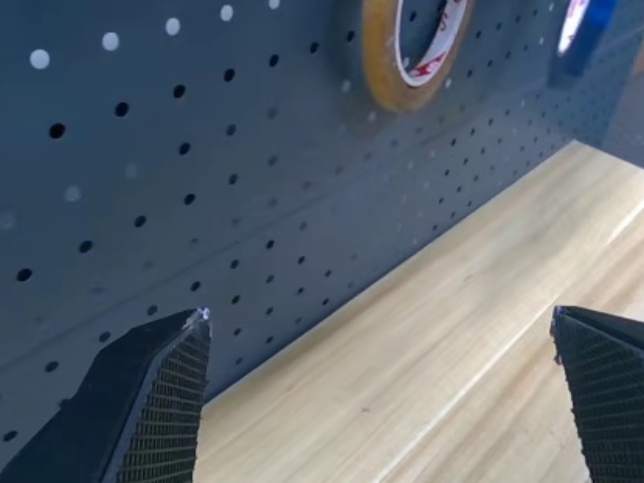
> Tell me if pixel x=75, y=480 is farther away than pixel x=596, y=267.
Nope
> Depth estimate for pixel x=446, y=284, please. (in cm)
Approximately 42.3 centimeters
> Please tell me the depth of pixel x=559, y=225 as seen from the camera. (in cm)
Approximately 48.8 centimeters
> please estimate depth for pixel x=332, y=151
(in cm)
Approximately 30.9 centimeters
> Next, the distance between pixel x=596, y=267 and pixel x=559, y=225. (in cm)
Approximately 5.3 centimeters
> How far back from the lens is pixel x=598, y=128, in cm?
Approximately 63.7 centimeters
